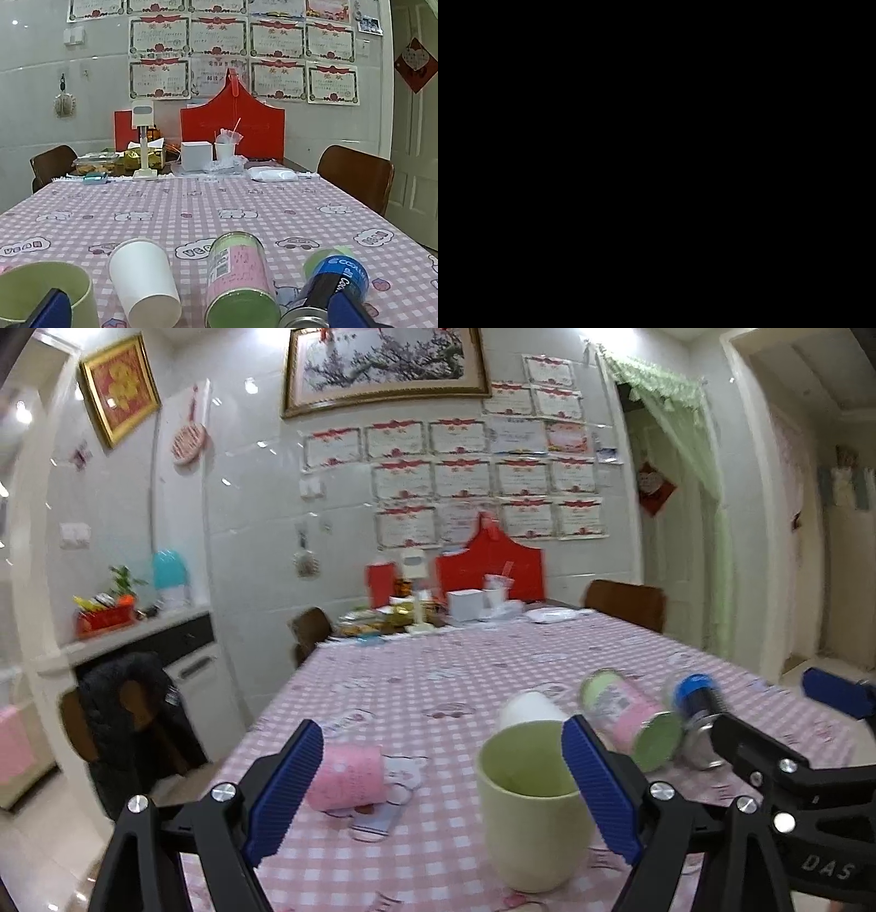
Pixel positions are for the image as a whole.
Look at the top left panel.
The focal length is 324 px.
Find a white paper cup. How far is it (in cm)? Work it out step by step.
Position in the image: (148, 287)
Edges: (117, 296), (174, 277)
Size in the image = √((174 − 117)² + (296 − 277)²) = 60 px
Physical size ≈ 5.8 cm
Depth = focal length × physical size / size in the image = 324 × 5.8 / 60 = 31.3 cm
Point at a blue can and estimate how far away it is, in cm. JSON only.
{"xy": [320, 310], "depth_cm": 22.6}
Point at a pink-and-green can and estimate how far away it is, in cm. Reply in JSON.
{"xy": [240, 292], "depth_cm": 25.7}
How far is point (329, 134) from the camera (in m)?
1.44
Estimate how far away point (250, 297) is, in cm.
25.7
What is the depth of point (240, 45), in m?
1.31
